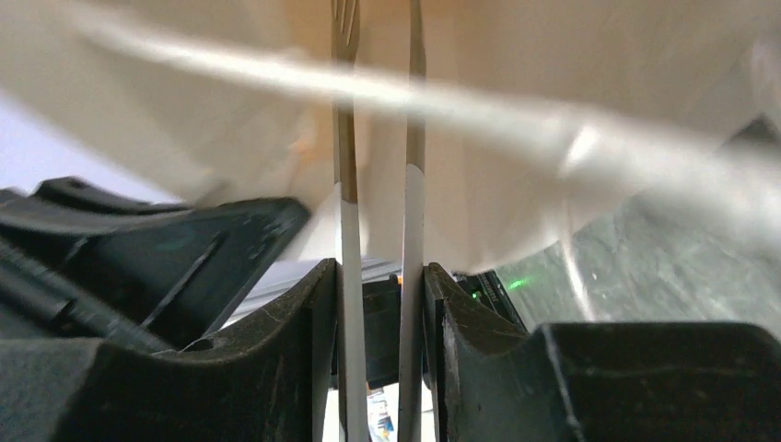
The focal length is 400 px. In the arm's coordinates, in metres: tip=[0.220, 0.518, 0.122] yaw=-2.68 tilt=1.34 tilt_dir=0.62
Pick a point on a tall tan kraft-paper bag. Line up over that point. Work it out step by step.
Tall tan kraft-paper bag: pixel (638, 57)
Where the gripper would land: (647, 212)
Error right in the image ~ -0.042 m
Error up in the image ~ 0.044 m
Image right, in the arm's axes = (cos(yaw), sin(yaw)) = (cos(-2.68), sin(-2.68)) = (-0.895, -0.445)
Image up, in the arm's axes = (-sin(yaw), cos(yaw)) = (0.445, -0.895)
Move = error right * image right + error up * image up = -0.042 * (-0.895, -0.445) + 0.044 * (0.445, -0.895) = (0.057, -0.021) m
Target = tip + move = (0.220, 0.518) + (0.057, -0.021) = (0.277, 0.497) m
Distance to move = sqrt(0.057**2 + (-0.021)**2) = 0.061 m
Lined up before moving (within 0.02 m)? 0.061 >= 0.02, so no
